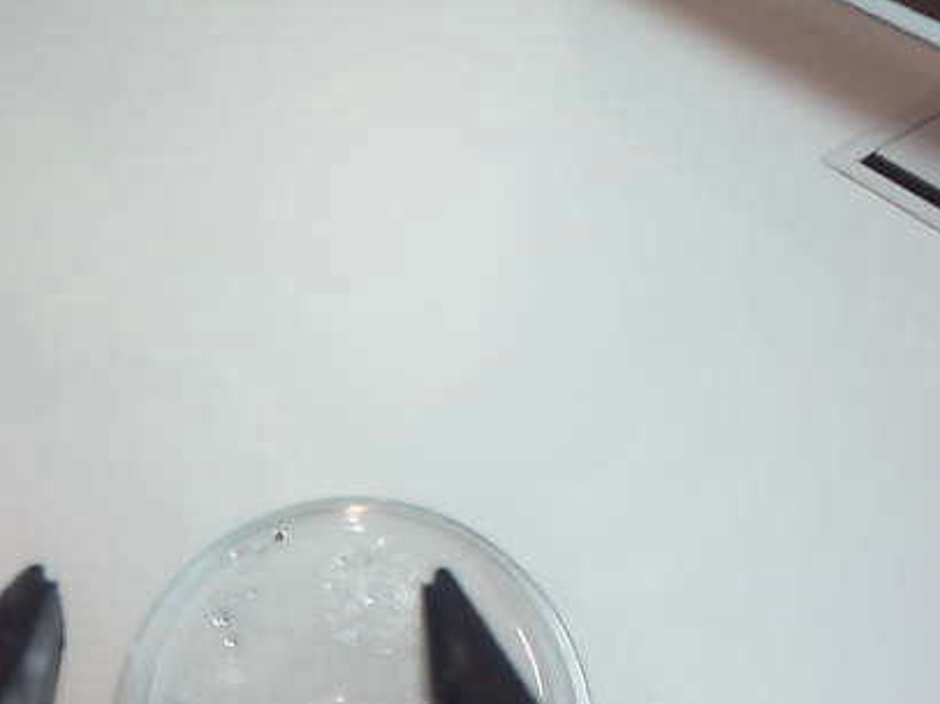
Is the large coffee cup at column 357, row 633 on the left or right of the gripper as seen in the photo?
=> Pretty sure it's right.
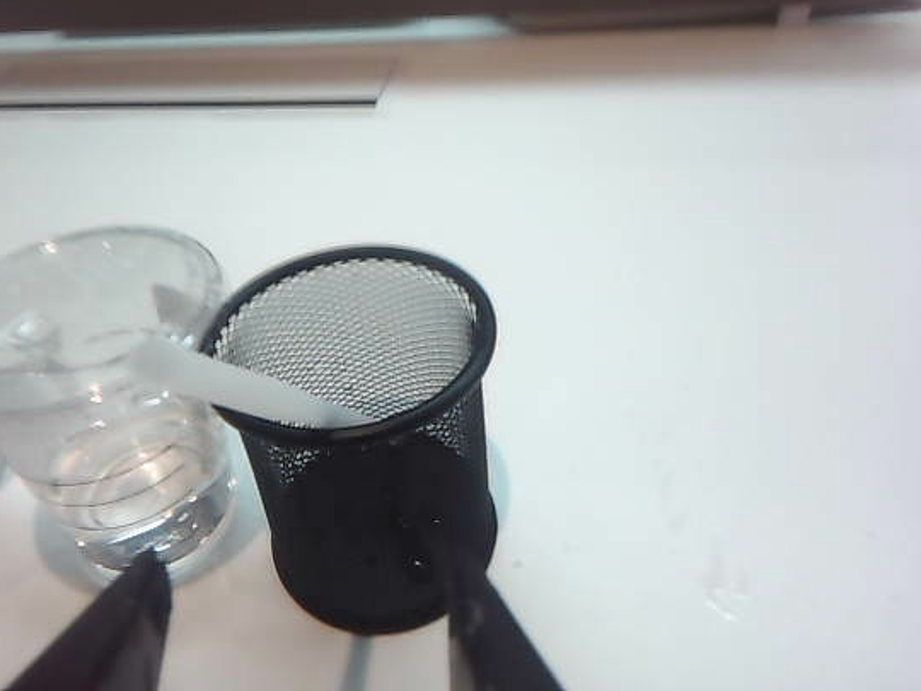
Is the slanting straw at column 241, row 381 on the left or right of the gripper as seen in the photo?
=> Pretty sure it's left.
